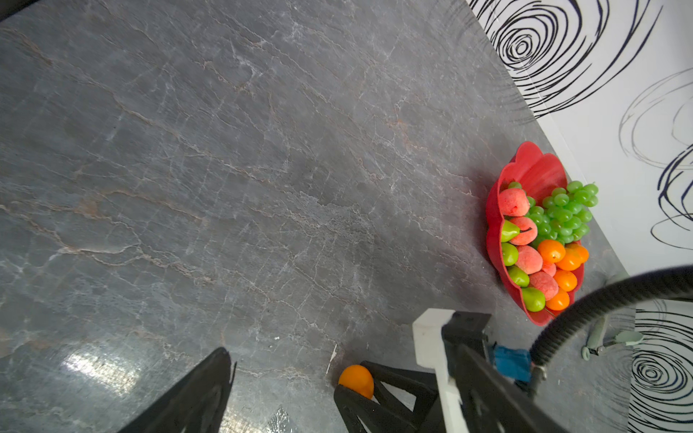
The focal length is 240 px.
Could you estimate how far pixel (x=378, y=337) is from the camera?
around 0.263 metres
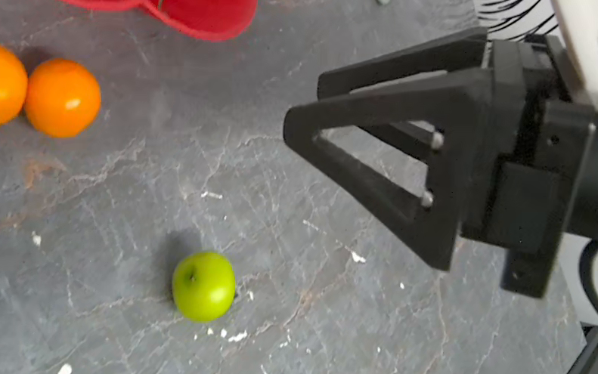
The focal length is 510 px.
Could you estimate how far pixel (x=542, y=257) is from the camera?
around 0.175 metres
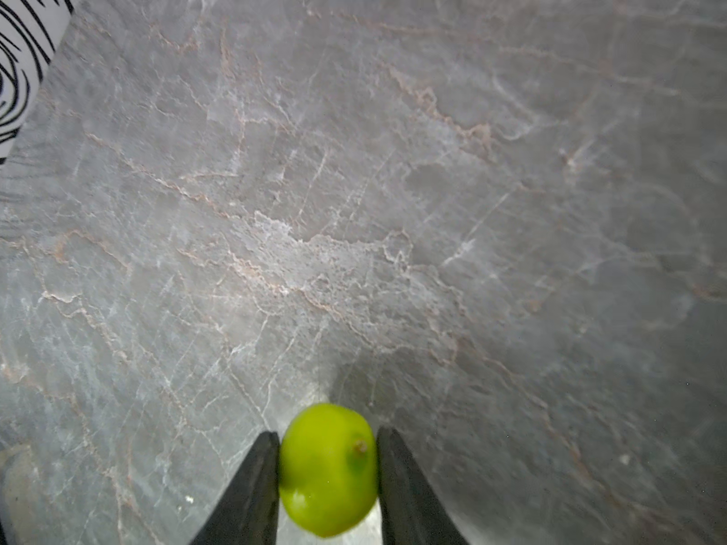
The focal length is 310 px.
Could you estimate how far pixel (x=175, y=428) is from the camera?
around 0.137 metres
